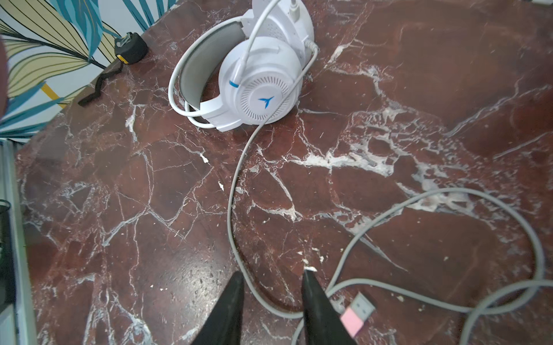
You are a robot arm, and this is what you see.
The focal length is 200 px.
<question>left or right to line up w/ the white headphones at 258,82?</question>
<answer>Left.</answer>
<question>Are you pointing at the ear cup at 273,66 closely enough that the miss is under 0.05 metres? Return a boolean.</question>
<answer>False</answer>
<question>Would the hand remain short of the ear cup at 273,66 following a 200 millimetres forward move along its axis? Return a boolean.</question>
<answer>False</answer>
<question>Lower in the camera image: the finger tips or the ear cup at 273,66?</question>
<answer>The finger tips.</answer>
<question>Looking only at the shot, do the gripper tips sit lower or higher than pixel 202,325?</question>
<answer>Higher.</answer>
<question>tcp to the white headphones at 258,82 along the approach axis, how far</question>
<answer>6.1 inches.</answer>
